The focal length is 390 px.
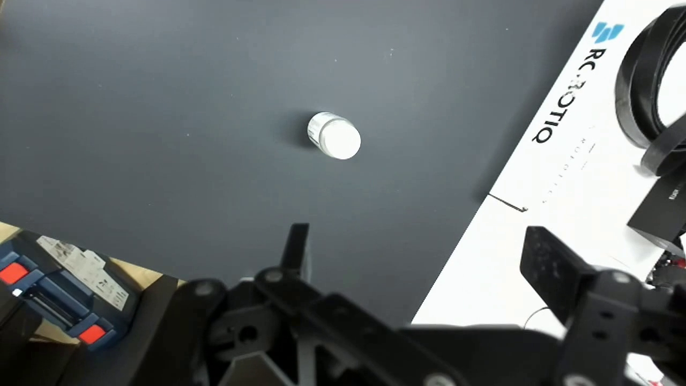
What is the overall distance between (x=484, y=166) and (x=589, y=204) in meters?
0.17

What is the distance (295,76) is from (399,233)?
30.1 centimetres

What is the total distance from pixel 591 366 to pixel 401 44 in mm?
548

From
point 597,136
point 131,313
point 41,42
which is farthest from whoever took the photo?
point 131,313

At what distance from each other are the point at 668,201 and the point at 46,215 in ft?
2.83

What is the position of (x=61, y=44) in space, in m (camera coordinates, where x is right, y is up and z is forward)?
(-0.326, 0.173, 0.453)

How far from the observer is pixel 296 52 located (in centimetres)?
52.5

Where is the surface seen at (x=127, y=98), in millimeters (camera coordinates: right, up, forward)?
(-269, 119, 487)

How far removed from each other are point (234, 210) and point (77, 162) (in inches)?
7.93

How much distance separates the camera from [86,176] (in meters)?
0.50

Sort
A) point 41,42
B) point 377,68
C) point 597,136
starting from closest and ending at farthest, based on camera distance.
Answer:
point 41,42, point 377,68, point 597,136

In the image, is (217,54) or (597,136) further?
(597,136)

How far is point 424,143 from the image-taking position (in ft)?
2.03

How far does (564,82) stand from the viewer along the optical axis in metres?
0.64

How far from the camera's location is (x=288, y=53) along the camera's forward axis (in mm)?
523

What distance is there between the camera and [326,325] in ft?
0.28

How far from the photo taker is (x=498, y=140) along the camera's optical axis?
0.66 meters

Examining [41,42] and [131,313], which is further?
[131,313]

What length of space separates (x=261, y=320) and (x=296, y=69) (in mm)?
468

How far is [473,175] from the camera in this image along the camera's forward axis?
2.179 ft

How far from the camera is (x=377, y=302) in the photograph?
0.69 m

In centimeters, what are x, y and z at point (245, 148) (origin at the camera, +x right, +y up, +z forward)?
(-13.8, 6.4, 54.4)

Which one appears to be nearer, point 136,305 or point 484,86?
point 484,86
